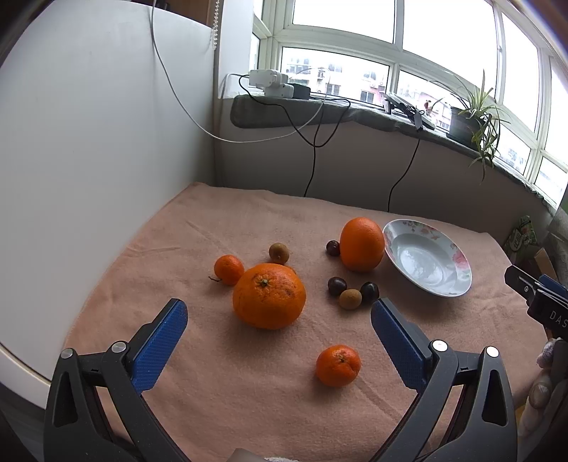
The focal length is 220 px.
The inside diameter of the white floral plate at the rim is 16.0 cm.
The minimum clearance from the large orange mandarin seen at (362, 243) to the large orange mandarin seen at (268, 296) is 9.0 cm.
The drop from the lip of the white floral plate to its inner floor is 2.7 cm.
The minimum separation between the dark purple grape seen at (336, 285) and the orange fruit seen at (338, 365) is 8.3 cm.
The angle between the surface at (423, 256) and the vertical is 85°.
